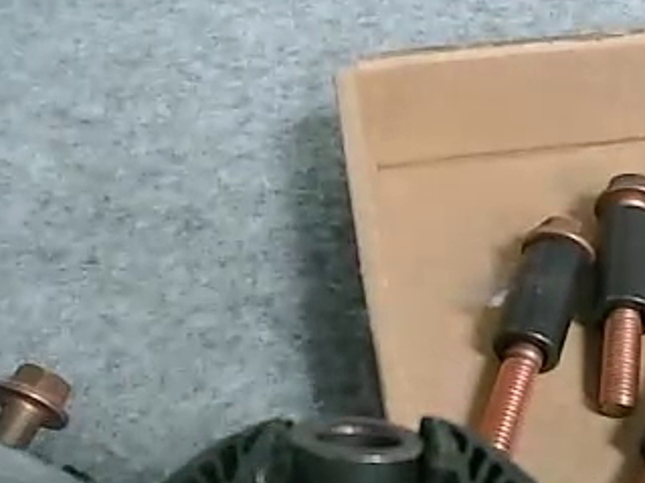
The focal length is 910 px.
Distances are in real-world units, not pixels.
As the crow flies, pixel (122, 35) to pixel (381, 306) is 0.195 m.
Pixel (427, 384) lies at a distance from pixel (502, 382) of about 0.021 m.
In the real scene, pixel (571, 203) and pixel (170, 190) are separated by 0.125 m, point to point.
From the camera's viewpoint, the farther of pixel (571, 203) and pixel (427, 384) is pixel (571, 203).
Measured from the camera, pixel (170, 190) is 0.293 m away.
